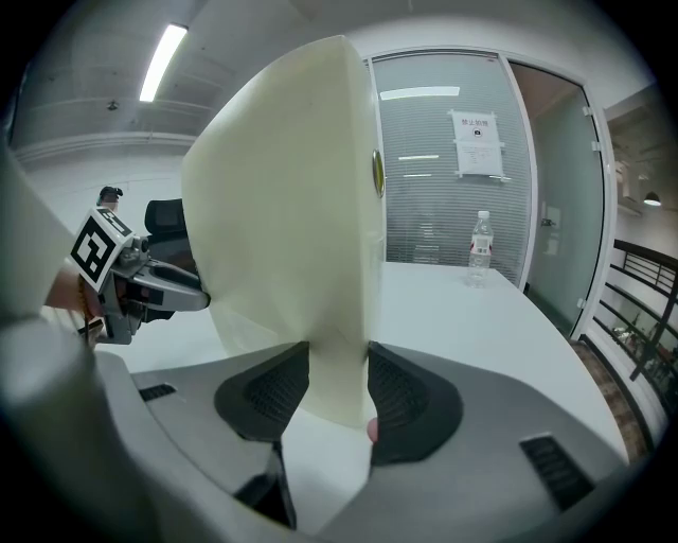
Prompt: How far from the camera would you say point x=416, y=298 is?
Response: 39.0 centimeters.

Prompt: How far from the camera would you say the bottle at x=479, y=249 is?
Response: 36.5 centimeters.

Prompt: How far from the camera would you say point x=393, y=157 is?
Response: 96.4 centimeters.

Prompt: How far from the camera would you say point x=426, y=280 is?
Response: 49.4 centimeters.

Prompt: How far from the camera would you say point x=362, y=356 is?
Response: 8.7 centimeters.

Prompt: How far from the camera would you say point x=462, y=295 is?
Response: 37.5 centimeters.

